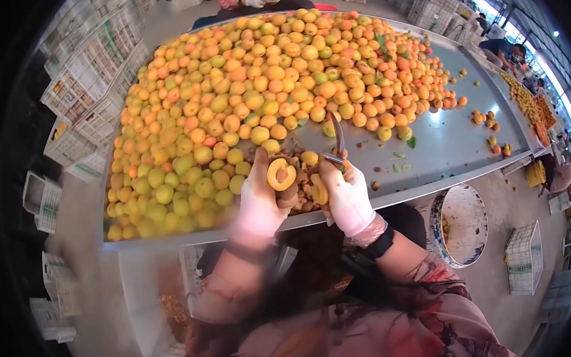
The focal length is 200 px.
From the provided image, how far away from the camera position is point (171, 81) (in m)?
0.50

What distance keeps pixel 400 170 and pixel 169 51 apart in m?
0.84

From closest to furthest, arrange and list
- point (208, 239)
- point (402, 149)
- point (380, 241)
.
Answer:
point (380, 241)
point (208, 239)
point (402, 149)

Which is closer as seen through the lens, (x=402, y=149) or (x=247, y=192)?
(x=247, y=192)

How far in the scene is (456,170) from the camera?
1.517 feet

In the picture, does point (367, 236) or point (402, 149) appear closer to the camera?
point (367, 236)

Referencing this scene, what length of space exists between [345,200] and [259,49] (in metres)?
0.50

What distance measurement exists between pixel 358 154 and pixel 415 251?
0.31 metres

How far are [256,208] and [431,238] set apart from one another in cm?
59.0

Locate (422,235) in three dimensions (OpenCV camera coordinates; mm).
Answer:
(314, 130, 358)

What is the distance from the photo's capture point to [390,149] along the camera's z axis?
0.50 metres

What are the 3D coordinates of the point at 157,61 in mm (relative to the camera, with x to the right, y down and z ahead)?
(-456, -413, 487)

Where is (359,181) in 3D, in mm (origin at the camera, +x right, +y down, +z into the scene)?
(109, 4, 274)

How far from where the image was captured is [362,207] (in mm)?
268

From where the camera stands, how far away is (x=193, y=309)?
0.26 metres

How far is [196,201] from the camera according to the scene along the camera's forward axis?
39.6 centimetres

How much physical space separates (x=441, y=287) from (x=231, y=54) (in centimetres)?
75.1

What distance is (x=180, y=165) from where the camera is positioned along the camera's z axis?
1.439ft

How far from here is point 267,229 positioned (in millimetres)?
290

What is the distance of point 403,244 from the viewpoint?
0.814ft

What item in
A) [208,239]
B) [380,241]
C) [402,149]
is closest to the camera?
[380,241]

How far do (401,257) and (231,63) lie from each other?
629 millimetres
